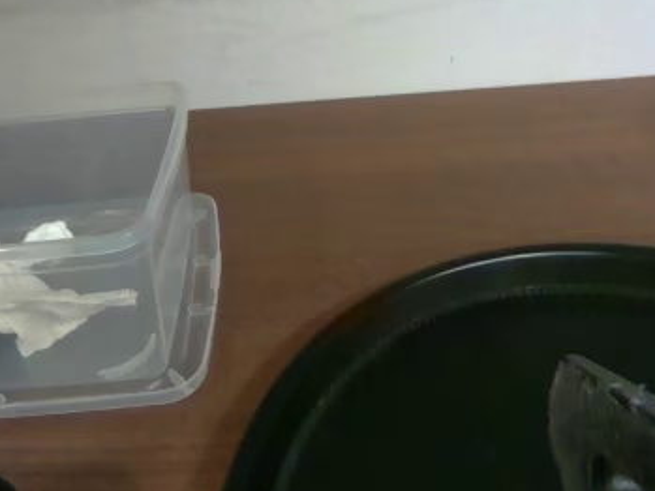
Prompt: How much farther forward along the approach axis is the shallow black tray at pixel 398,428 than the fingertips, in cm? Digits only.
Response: 12.7

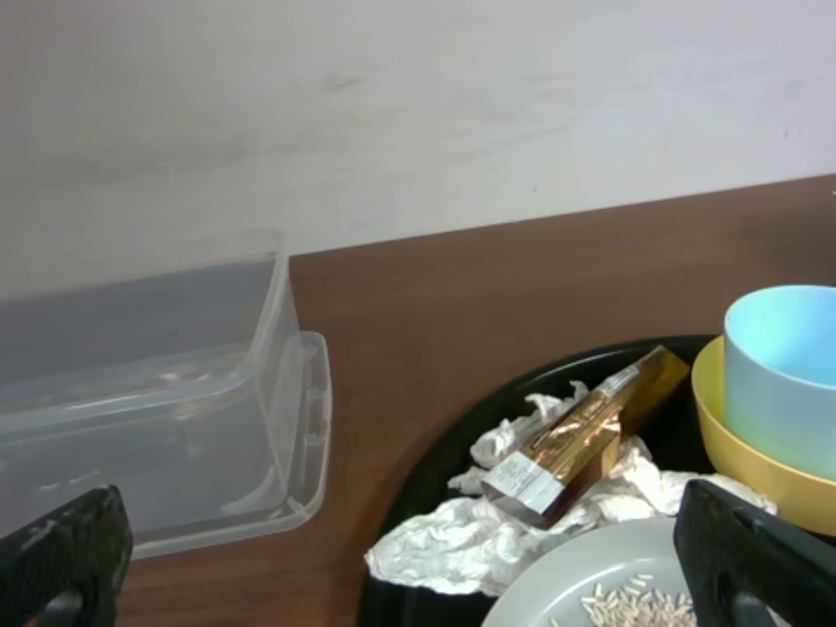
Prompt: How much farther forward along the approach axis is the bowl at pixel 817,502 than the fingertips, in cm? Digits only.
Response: 10.6

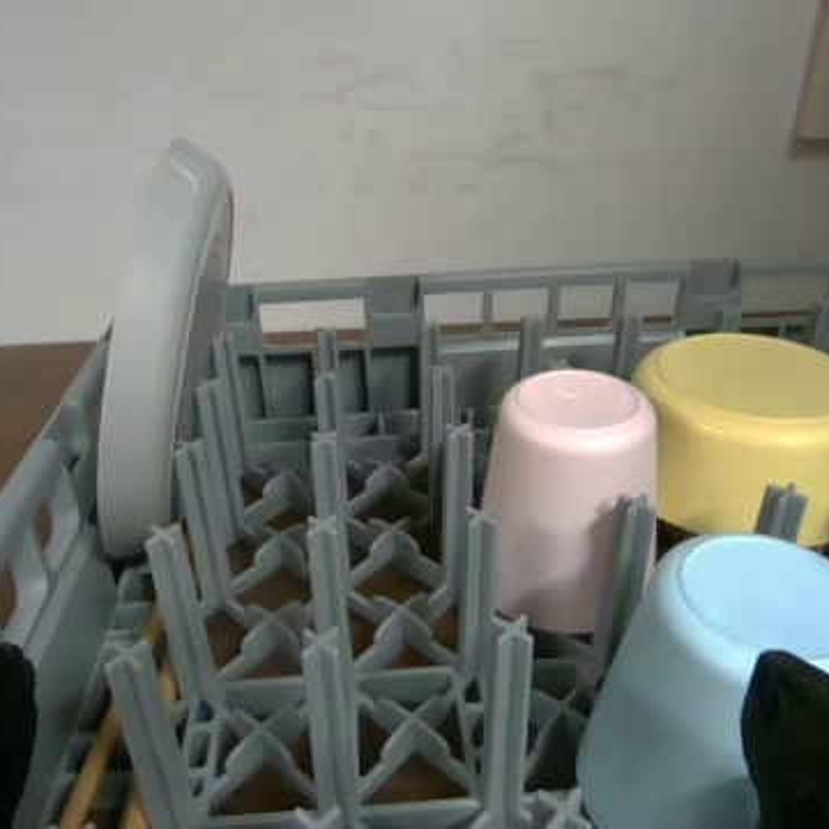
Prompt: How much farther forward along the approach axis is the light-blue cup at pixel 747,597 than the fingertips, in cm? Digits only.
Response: 8.2

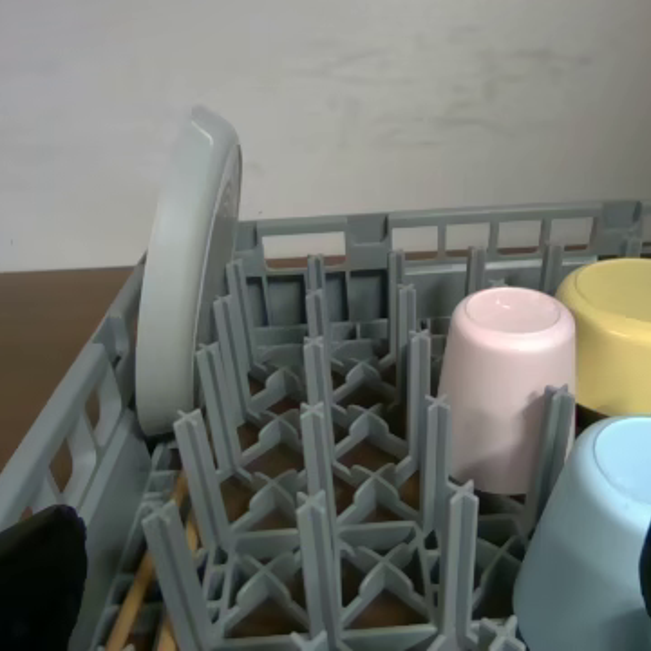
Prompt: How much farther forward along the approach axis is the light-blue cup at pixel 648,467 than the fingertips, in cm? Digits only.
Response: 8.1

